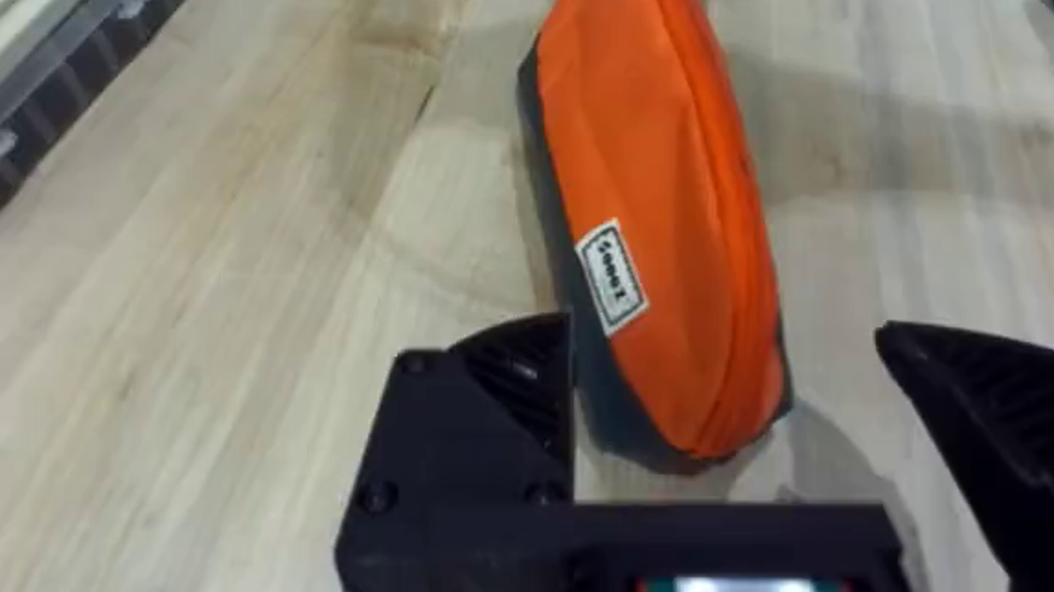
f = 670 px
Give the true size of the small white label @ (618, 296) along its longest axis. Roughly 1.3 inches
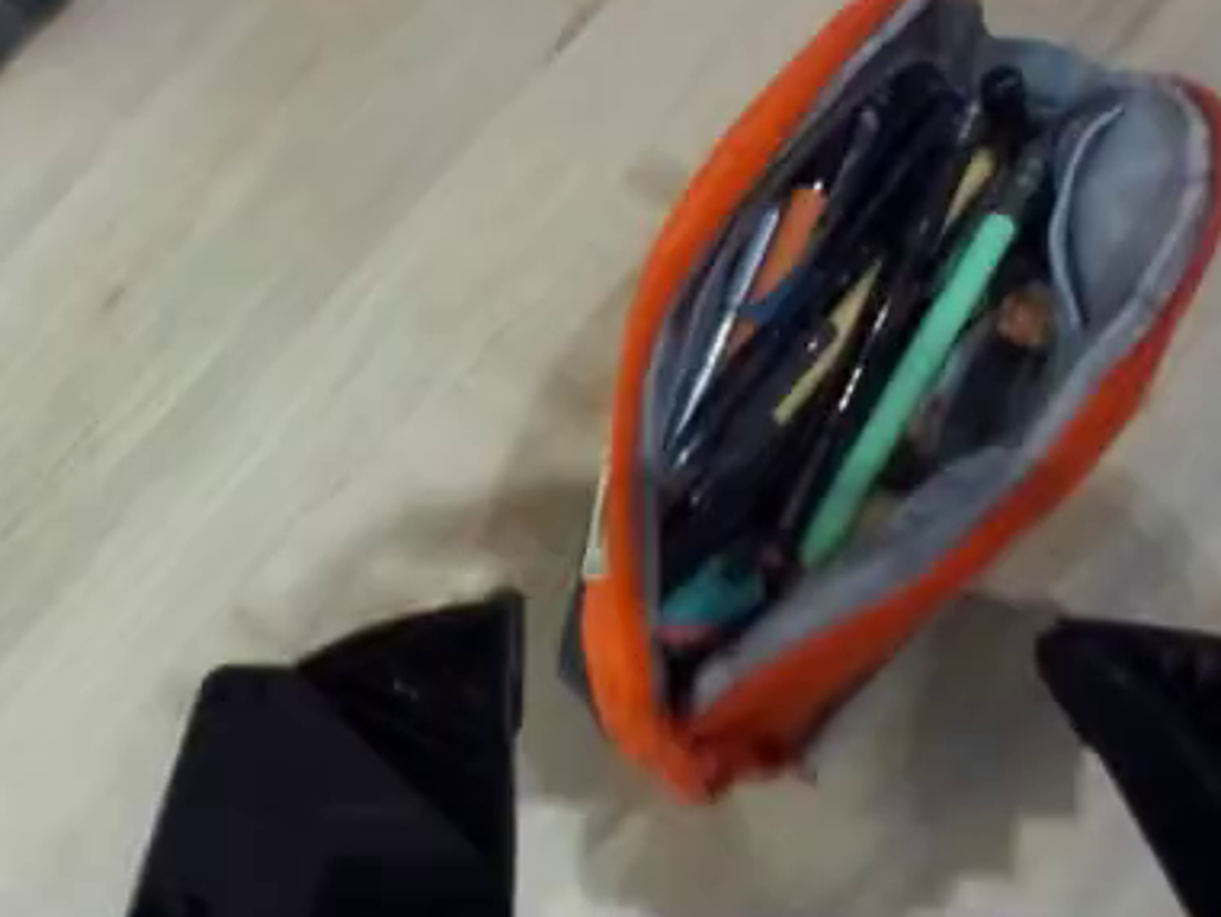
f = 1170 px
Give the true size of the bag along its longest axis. Roughly 8.4 inches
